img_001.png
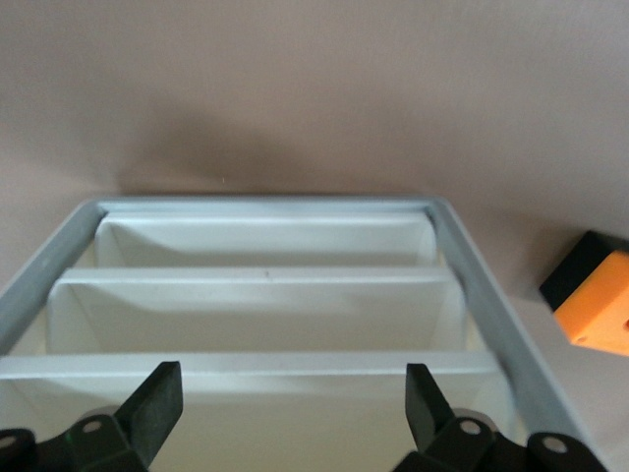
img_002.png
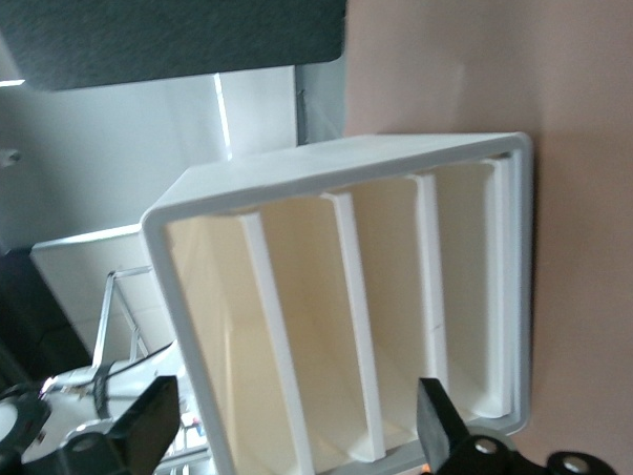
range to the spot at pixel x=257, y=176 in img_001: 29.9 cm
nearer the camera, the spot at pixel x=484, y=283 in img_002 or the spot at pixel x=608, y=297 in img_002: the spot at pixel x=608, y=297 in img_002
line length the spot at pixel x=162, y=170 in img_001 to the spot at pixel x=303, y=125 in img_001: 11.6 cm
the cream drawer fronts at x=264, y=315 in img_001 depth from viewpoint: 25.7 cm
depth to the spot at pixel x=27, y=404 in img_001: 18.9 cm
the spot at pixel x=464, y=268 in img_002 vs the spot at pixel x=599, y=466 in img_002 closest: the spot at pixel x=599, y=466 in img_002
